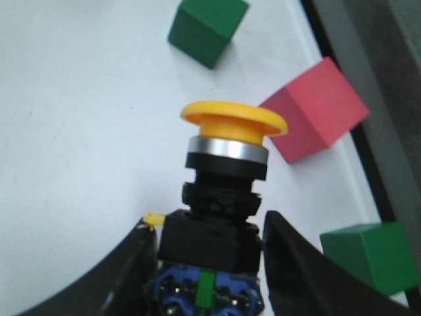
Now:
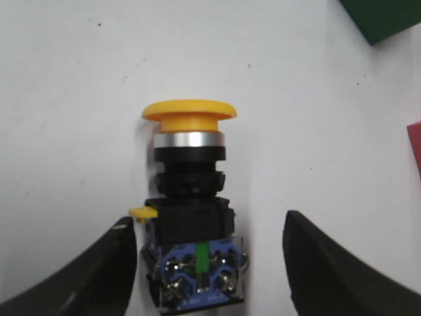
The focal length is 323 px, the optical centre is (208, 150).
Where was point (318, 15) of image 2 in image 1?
[169, 62]
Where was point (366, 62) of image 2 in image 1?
[210, 80]
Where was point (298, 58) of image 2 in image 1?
[163, 92]
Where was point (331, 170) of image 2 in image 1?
hidden
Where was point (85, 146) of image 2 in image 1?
[42, 182]
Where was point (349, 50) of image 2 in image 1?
[196, 77]
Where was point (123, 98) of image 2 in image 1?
[57, 148]
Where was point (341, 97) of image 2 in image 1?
hidden
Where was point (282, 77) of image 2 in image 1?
[155, 106]
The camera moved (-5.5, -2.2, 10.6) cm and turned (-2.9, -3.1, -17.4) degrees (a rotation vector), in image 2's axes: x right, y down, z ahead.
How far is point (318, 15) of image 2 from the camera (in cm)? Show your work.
Same point in image 1: (169, 62)
Lens distortion: small
Corrected for the turn = (169, 62) rotated by (2.9, 3.1, 17.4) degrees = (217, 40)
Shift in x = 217 - 318 = -101 px
Pixels from centre = 217 - 208 = 9 px
Depth = (focal length × move right - pixels from centre × move ahead) / shift = (323 × (-5.5) - 9 × 10.6) / (-101) = (-1776.5 - 95.4) / (-101) = -1871.9 / (-101) = 18.5 cm
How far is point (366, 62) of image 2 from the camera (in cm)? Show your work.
Same point in image 1: (210, 80)
Lens distortion: small
Corrected for the turn = (210, 80) rotated by (2.9, 3.1, 17.4) degrees = (251, 69)
Shift in x = 251 - 366 = -115 px
Pixels from centre = 251 - 208 = 43 px
Depth = (focal length × move right - pixels from centre × move ahead) / shift = (323 × (-5.5) - 43 × 10.6) / (-115) = (-1776.5 - 455.8) / (-115) = -2232.3 / (-115) = 19.4 cm
